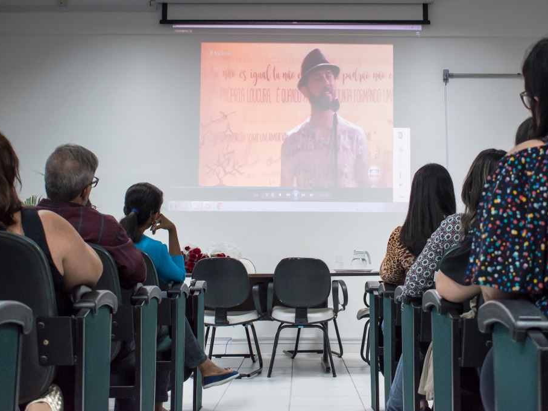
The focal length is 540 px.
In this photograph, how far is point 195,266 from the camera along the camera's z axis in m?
3.81

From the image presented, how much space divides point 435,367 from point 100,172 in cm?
406

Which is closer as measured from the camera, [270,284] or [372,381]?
[372,381]

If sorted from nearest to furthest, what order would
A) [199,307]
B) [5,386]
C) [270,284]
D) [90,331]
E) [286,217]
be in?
[5,386] → [90,331] → [199,307] → [270,284] → [286,217]

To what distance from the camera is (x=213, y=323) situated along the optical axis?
380cm

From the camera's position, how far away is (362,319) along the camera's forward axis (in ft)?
15.8

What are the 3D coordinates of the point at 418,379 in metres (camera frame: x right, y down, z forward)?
(0.48, 0.59, 1.82)

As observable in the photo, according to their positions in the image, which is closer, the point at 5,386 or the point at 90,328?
the point at 5,386

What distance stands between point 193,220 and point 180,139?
0.75 meters

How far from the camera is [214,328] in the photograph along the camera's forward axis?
396cm

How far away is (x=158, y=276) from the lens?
2493 millimetres

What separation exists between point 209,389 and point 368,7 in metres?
3.56

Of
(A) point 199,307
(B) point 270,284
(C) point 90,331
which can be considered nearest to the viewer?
(C) point 90,331

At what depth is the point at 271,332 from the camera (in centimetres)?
475

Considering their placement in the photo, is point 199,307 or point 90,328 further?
point 199,307

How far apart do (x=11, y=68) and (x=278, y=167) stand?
105 inches

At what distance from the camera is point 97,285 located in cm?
170

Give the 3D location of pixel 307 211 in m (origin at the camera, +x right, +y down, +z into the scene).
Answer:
(0.30, 0.06, 4.85)

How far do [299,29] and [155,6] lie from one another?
1.35m

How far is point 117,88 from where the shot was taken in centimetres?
502

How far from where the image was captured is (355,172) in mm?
4859

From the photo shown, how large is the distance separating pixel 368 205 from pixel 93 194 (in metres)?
2.49

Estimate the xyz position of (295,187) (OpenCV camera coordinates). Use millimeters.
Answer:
(195, -160, 4865)
